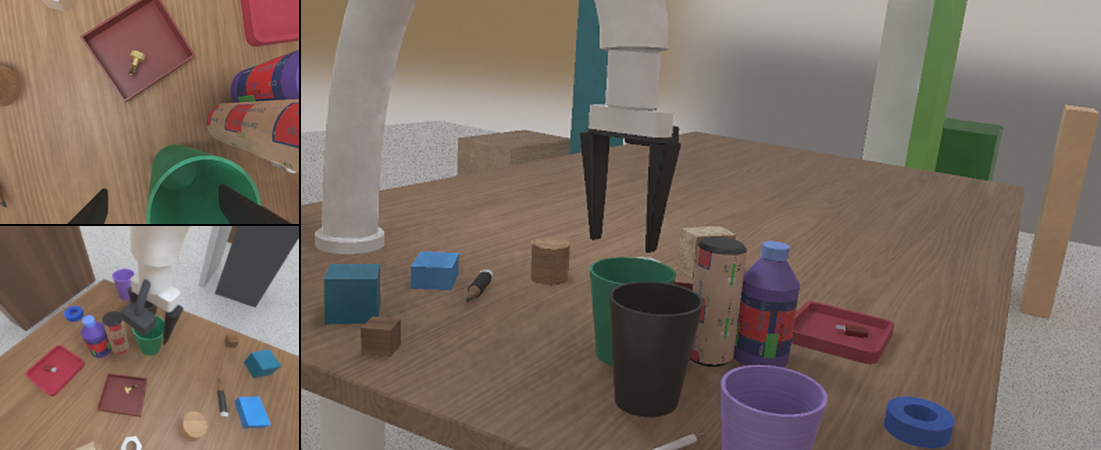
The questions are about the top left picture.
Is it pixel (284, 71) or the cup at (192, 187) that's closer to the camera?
pixel (284, 71)
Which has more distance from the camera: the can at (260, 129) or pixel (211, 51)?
pixel (211, 51)
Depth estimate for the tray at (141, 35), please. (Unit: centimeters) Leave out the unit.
20.9
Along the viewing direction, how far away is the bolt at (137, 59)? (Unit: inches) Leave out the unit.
7.7
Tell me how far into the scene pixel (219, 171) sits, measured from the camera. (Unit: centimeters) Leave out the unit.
16.6
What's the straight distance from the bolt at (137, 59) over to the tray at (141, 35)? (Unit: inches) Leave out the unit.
1.5
